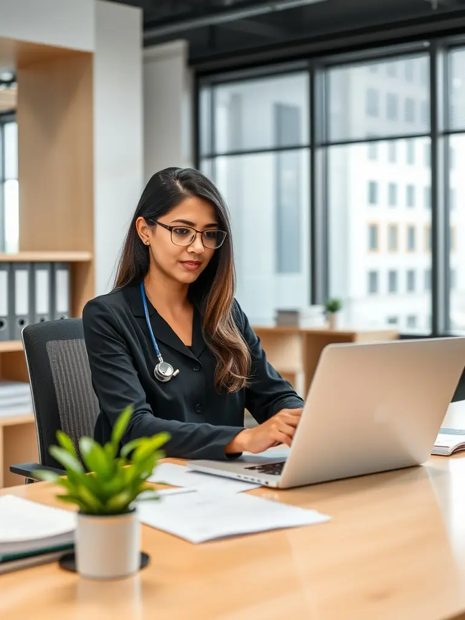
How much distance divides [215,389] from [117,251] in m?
2.18

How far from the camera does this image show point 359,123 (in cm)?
569

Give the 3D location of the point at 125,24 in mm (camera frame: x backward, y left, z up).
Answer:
(-4383, 564, 1498)

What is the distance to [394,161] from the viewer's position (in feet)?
18.1

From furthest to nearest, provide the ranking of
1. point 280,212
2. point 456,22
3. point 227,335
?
point 280,212, point 456,22, point 227,335

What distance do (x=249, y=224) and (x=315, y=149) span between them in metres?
0.83

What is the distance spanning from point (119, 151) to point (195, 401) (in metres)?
2.39

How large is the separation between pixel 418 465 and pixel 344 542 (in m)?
0.56

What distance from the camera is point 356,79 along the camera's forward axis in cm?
571

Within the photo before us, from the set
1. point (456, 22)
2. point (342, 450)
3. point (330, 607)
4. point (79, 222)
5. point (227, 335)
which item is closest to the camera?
point (330, 607)

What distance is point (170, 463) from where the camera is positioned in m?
1.67

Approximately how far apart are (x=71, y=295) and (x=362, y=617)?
3272mm

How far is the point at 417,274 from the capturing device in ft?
18.0

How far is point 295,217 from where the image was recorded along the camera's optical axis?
19.9 feet

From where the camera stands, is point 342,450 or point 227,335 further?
point 227,335

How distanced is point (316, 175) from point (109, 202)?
2177mm

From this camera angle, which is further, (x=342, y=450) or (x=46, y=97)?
(x=46, y=97)

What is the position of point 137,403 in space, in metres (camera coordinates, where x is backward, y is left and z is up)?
(-1.81, 0.21, -0.20)

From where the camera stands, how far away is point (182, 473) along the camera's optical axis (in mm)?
1568

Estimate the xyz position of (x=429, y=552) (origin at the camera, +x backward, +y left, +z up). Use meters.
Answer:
(-1.13, -0.27, -0.33)

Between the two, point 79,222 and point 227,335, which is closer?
point 227,335

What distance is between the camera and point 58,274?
12.7ft

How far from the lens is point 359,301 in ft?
19.0
